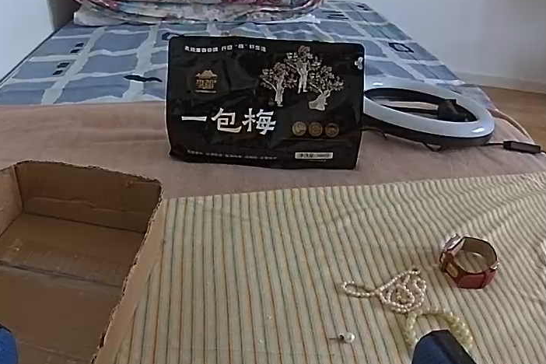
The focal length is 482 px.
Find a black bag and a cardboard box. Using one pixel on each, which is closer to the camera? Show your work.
Black bag: at (265, 105), depth: about 56.1 cm
Cardboard box: at (22, 295), depth: about 38.1 cm
Comparison: 38.1 < 56.1
Closer to the camera: cardboard box
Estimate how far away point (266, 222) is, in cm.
48.2
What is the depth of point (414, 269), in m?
0.418
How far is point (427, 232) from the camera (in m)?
0.462
